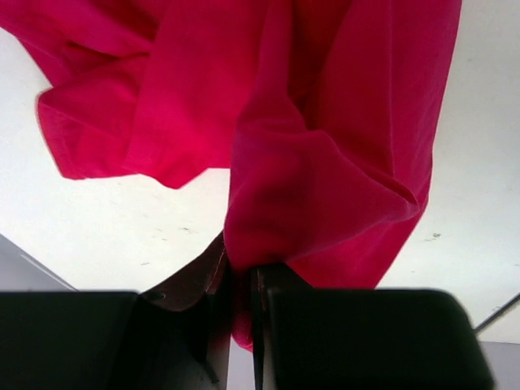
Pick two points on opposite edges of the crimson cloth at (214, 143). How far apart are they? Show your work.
True size ≈ 32.7 cm
Edges: (47, 143), (432, 143)
Size in the image = 432 − 47 = 385 px
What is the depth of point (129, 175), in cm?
31.3
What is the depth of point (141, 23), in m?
0.207
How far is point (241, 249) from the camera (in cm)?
10.9
